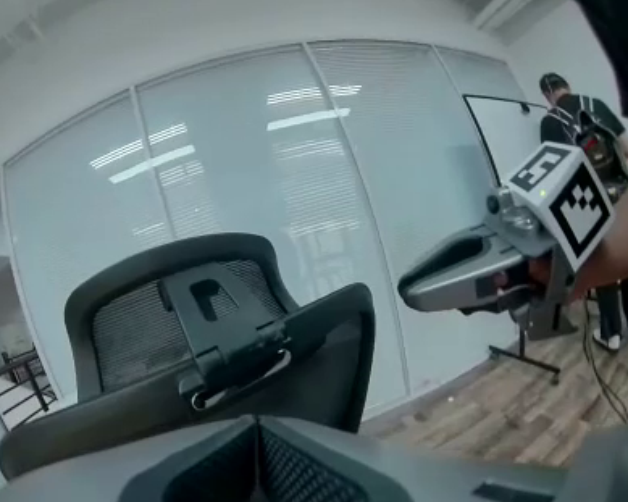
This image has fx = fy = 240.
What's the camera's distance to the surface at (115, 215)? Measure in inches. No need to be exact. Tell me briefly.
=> The surface at (115, 215) sits about 40 inches away.
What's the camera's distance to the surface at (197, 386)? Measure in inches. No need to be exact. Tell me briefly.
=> The surface at (197, 386) sits about 6 inches away.
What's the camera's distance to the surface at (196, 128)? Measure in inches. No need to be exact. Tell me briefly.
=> The surface at (196, 128) sits about 46 inches away.
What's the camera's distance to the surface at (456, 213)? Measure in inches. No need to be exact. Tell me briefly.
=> The surface at (456, 213) sits about 60 inches away.
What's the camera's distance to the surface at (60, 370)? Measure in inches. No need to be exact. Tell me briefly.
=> The surface at (60, 370) sits about 33 inches away.
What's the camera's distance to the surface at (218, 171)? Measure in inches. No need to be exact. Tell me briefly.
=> The surface at (218, 171) sits about 46 inches away.
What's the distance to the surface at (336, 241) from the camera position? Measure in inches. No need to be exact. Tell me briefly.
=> 51 inches, roughly.
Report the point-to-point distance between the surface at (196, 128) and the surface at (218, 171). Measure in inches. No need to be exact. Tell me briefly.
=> That's roughly 11 inches.
